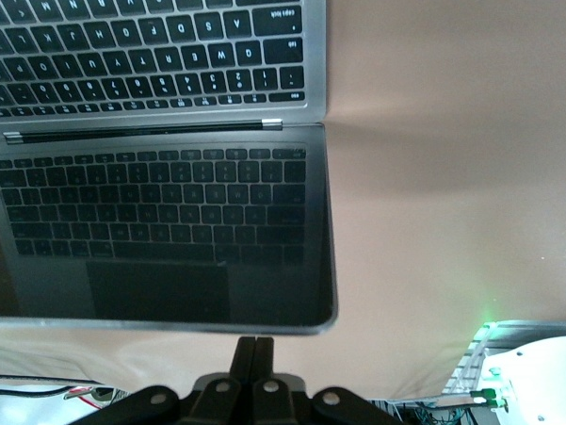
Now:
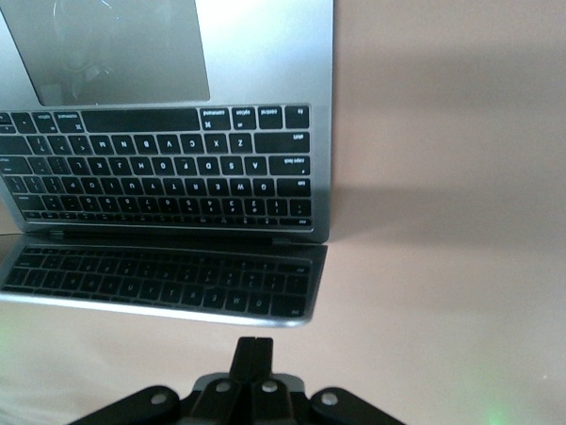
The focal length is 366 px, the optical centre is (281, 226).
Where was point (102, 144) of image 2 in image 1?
[45, 6]
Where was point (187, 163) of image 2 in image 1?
[155, 26]
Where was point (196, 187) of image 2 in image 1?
[169, 59]
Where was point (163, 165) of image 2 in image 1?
[126, 31]
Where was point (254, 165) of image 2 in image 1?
[236, 23]
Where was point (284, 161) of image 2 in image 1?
[271, 15]
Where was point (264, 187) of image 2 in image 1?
[249, 52]
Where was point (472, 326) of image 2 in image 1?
[475, 209]
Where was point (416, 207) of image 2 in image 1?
[423, 69]
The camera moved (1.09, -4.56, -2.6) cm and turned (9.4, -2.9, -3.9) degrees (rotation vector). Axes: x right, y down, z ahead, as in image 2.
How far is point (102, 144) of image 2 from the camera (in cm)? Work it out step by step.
Same point in image 1: (45, 6)
Lens distortion: small
Without the rotation = (45, 6) rotated by (-9.4, 2.9, 3.9) degrees = (100, 73)
Disparity in y = 73 - 144 = -71 px
Pixels from centre = 73 - 226 = -153 px
Depth = (focal length × move down - pixels from centre × move ahead) / disparity = (366 × (-4.56) - (-153) × (-2.6)) / (-71) = (-1668.96 - 397.8) / (-71) = -2066.76 / (-71) = 29.1 cm
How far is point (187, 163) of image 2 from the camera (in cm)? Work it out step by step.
Same point in image 1: (155, 26)
Lens distortion: small
Without the rotation = (155, 26) rotated by (-9.4, 2.9, 3.9) degrees = (194, 94)
Disparity in y = 94 - 163 = -69 px
Pixels from centre = 94 - 226 = -132 px
Depth = (focal length × move down - pixels from centre × move ahead) / disparity = (366 × (-4.56) - (-132) × (-2.6)) / (-69) = (-1668.96 - 343.2) / (-69) = -2012.16 / (-69) = 29.2 cm
